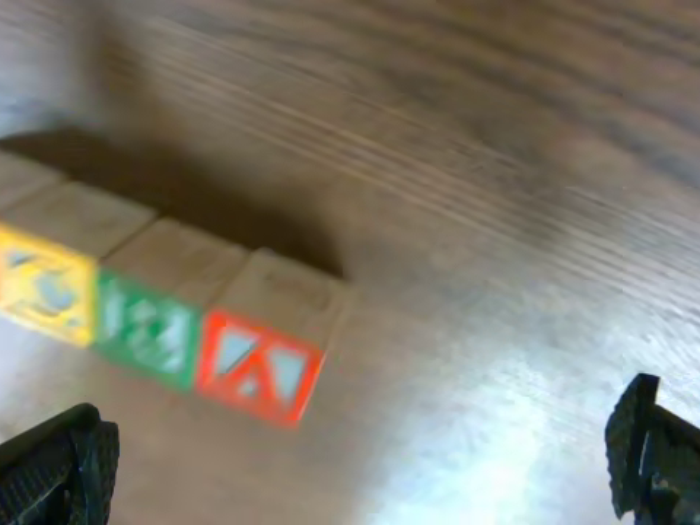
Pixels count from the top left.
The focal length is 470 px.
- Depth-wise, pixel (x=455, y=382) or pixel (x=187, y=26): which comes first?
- pixel (x=187, y=26)
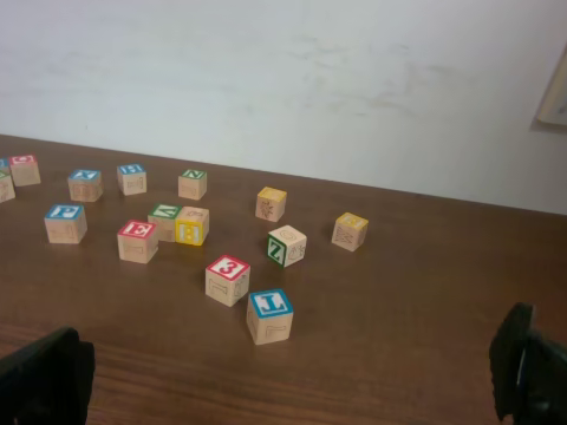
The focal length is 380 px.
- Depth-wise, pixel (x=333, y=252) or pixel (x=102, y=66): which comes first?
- pixel (x=333, y=252)
